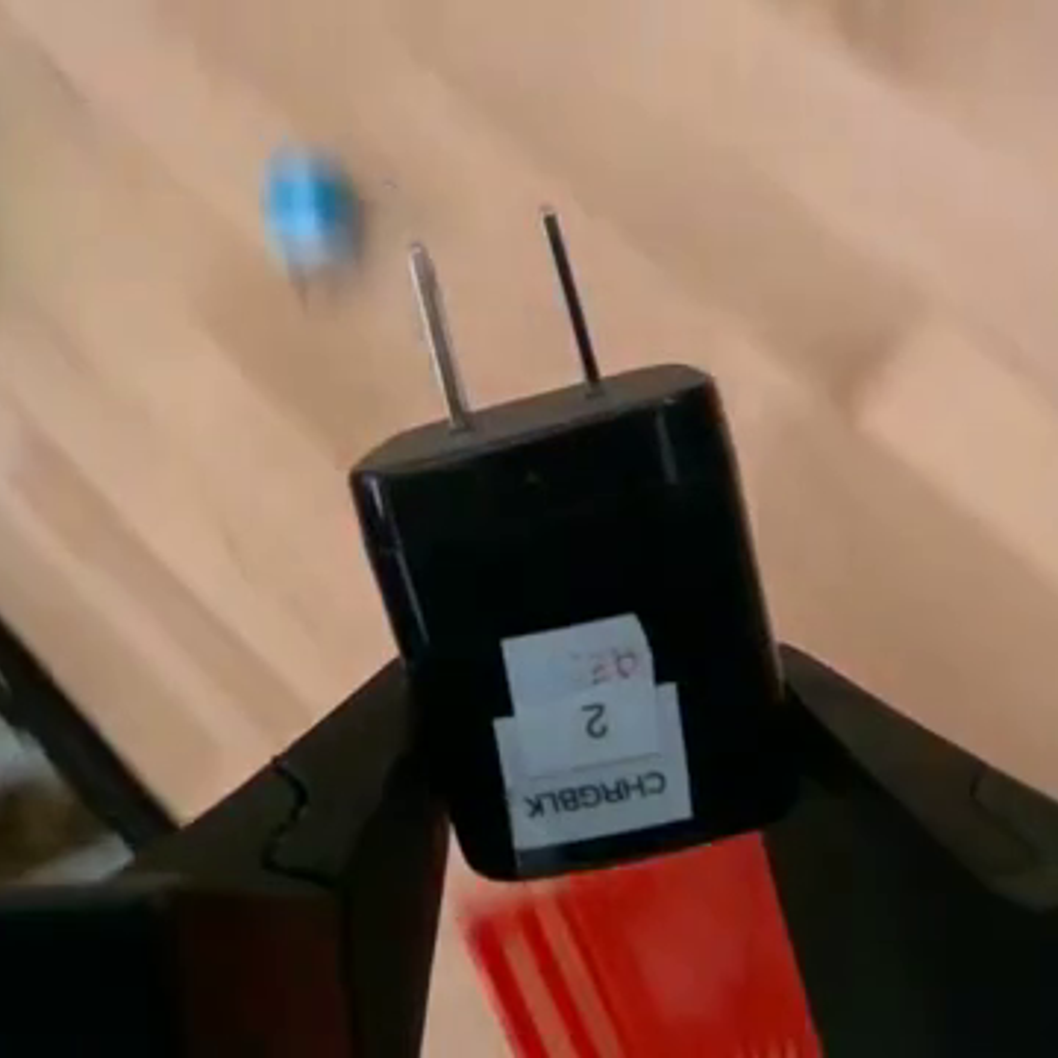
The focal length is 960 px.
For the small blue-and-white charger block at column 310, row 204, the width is 36mm.
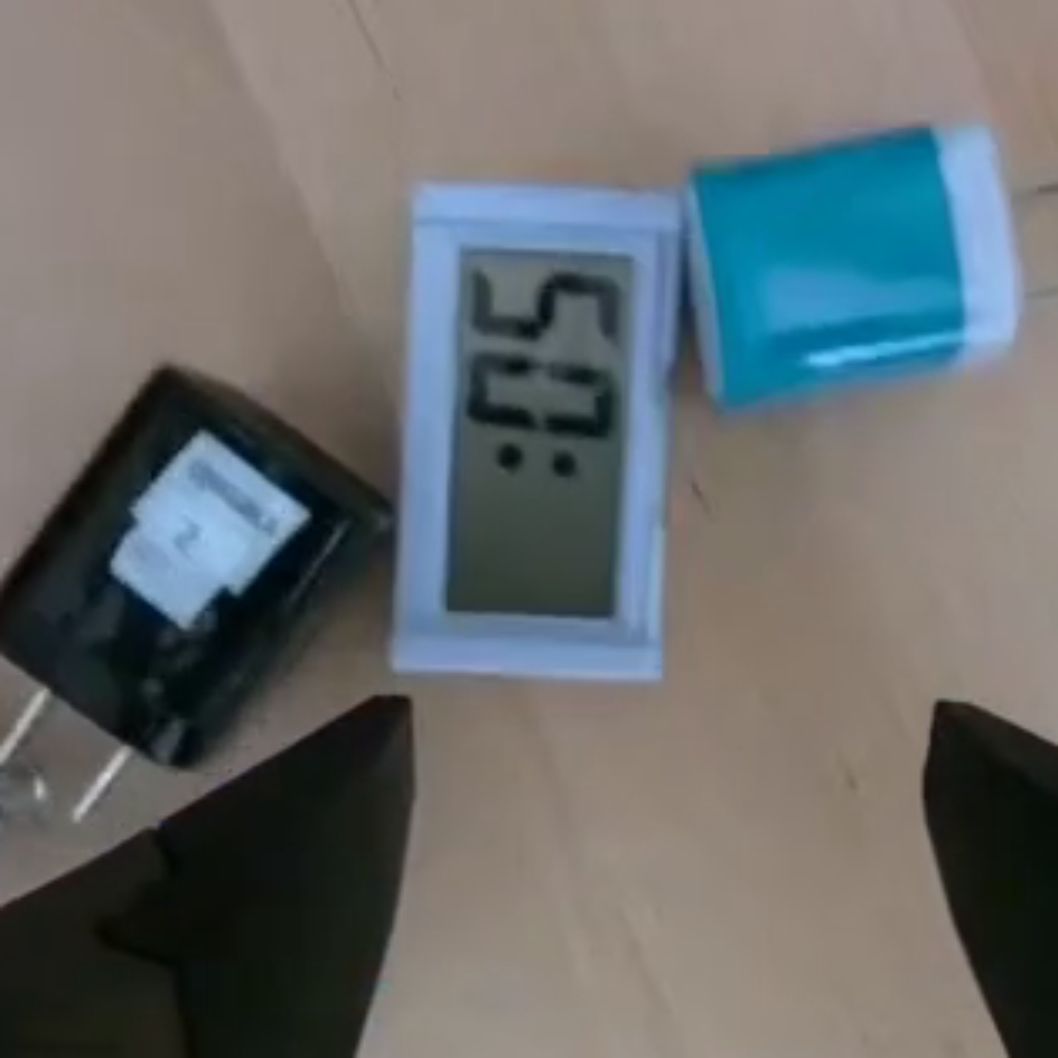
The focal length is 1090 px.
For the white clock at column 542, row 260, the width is 35mm.
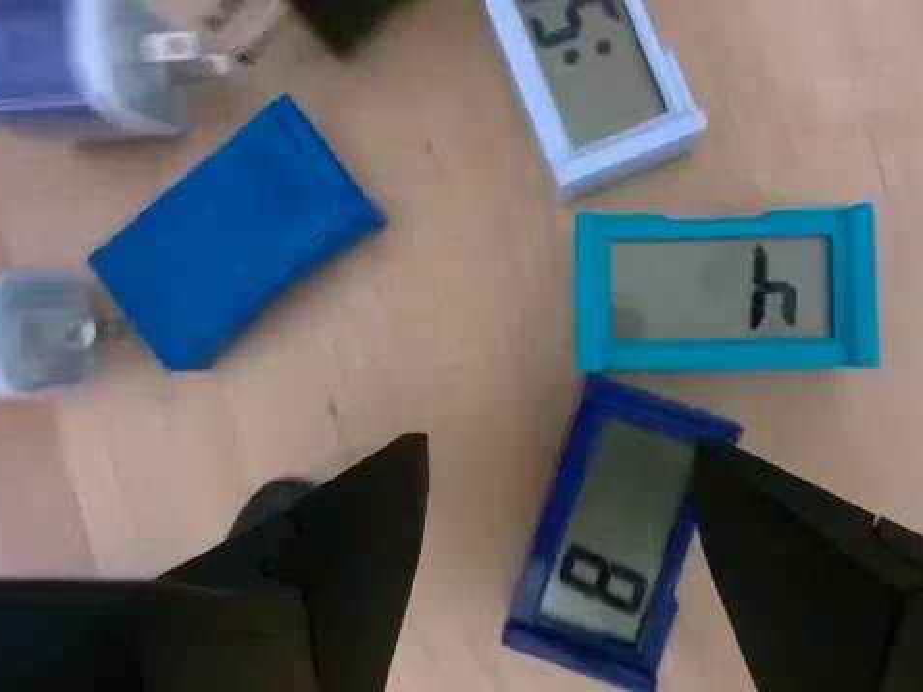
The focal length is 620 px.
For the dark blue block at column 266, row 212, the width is 36mm.
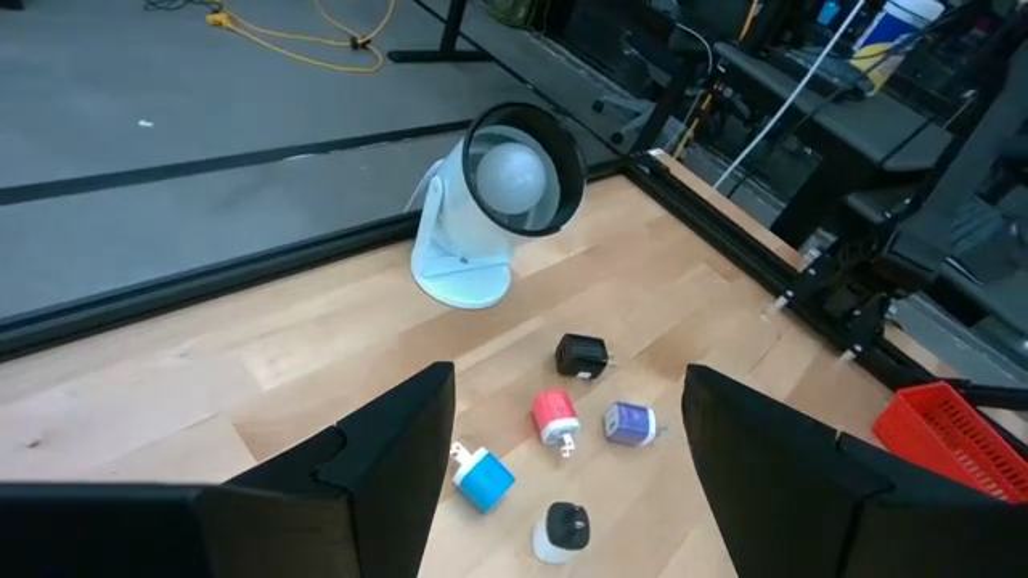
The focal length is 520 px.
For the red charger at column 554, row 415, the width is 33mm.
